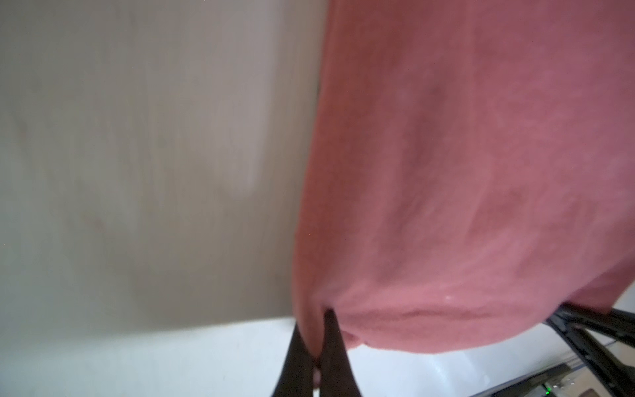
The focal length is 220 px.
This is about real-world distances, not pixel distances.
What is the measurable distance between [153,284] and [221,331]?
0.111ft

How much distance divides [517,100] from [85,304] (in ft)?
0.446

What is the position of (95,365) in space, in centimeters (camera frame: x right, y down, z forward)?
(-7.7, 5.5, 7.7)

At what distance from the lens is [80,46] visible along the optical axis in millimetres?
42

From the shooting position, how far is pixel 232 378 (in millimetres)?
105

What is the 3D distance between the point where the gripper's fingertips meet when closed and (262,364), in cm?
3.7

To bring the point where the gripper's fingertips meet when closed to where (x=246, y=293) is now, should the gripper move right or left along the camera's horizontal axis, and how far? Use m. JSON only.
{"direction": "left", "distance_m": 0.026}

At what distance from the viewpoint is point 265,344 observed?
0.101 m

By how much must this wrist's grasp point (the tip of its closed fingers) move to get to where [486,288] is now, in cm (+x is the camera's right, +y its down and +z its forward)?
(8.4, -0.9, 1.5)

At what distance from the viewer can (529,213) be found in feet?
0.279

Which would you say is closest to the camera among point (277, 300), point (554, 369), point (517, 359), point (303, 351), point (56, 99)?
point (56, 99)

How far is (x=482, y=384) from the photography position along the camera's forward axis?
257 millimetres

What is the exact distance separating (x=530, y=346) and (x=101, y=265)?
370mm

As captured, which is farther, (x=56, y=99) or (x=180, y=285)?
(x=180, y=285)

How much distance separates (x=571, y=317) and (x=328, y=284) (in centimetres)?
20.2

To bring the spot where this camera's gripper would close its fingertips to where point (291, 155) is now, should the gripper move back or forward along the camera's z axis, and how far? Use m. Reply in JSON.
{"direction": "back", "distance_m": 0.030}

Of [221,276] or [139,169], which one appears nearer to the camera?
[139,169]

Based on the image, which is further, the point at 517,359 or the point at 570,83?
the point at 517,359

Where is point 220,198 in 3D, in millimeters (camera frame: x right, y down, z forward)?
(-27, 0, 63)

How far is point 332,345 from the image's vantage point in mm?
72

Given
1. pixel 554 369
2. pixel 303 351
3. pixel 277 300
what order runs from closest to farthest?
pixel 303 351
pixel 277 300
pixel 554 369

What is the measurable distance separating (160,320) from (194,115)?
6.8 centimetres

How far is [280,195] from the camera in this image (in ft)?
0.226

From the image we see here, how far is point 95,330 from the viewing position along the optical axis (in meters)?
0.071

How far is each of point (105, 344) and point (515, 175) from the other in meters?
0.147

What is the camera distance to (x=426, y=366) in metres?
0.169

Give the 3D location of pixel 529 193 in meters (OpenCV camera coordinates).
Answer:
(0.077, -0.001, 0.080)
